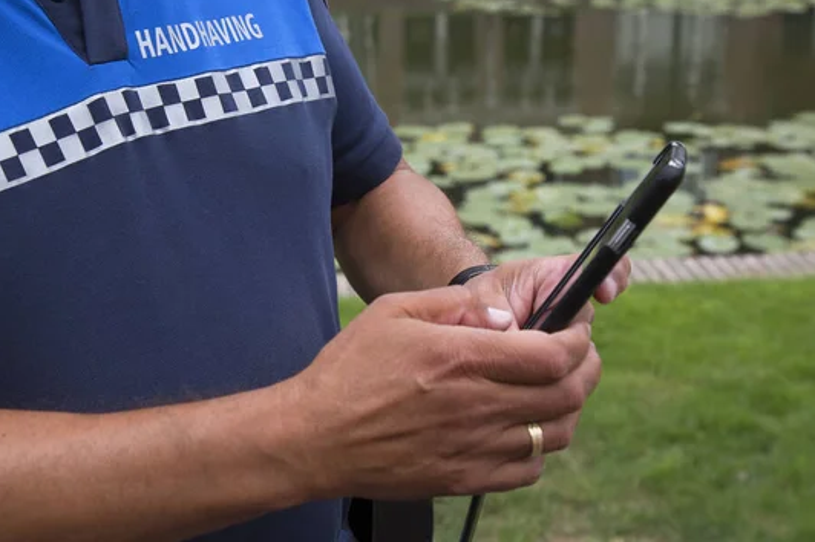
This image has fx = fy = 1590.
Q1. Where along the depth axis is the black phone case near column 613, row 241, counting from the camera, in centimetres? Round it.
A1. 79 centimeters

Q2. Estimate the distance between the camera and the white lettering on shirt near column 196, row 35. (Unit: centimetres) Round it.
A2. 93 centimeters

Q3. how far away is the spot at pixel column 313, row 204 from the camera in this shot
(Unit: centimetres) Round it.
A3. 96 centimeters

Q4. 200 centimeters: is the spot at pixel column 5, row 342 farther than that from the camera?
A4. nope

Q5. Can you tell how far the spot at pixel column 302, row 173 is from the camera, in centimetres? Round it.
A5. 95 centimeters

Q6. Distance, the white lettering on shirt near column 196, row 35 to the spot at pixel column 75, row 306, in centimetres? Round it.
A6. 18 centimeters

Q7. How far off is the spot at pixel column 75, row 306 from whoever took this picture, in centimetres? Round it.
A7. 85 centimeters

